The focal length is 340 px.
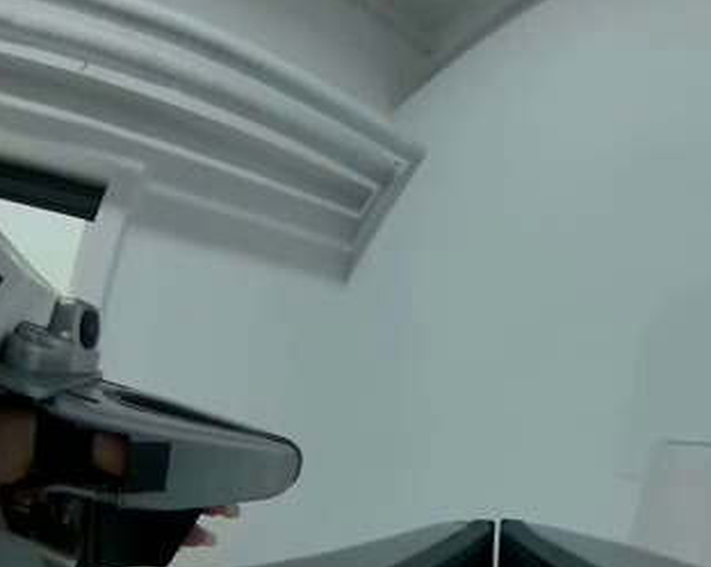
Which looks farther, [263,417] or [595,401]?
[263,417]

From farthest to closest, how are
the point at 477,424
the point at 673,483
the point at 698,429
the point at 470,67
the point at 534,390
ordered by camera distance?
the point at 470,67
the point at 477,424
the point at 534,390
the point at 698,429
the point at 673,483

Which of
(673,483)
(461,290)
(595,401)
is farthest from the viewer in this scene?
(461,290)

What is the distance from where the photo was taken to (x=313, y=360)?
5.010 ft

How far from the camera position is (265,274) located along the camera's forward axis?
1.536 meters

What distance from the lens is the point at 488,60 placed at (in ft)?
3.813

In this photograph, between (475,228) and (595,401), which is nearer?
(595,401)

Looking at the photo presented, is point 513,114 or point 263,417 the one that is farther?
point 263,417

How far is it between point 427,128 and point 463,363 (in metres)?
1.010

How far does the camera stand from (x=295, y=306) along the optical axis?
1558 mm

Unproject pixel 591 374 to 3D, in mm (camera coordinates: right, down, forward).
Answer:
(403, 152, 489)

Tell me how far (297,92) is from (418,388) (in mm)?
1016

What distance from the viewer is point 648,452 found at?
0.351 meters

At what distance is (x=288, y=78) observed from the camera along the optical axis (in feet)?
3.701

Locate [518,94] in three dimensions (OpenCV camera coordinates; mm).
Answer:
(435, -597, 935)

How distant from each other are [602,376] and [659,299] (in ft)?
0.561

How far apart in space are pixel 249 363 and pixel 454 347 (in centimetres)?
88.8

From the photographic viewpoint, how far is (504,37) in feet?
3.687

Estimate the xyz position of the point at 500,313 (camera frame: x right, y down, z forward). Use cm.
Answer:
(32.4, 6.1, 74.4)

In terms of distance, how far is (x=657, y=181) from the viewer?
472mm

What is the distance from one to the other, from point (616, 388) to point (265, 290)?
1.348 m

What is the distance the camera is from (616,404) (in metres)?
0.428

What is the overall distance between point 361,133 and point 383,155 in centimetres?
17.1
